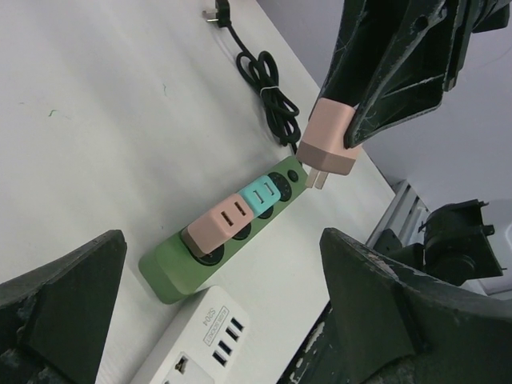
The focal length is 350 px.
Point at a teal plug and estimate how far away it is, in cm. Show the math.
Pixel: (260, 194)
Edges: (252, 182), (270, 207)
Size in the image = √((270 - 252)² + (207 - 182)²) = 31 px
True size ≈ 2.5 cm
Depth = focal length · true size / size in the image = 350 · 2.5 / 31 = 28.2 cm
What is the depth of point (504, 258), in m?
0.359
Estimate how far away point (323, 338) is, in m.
0.366
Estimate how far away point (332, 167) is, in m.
0.234
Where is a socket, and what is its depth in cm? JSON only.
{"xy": [175, 272], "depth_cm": 26.4}
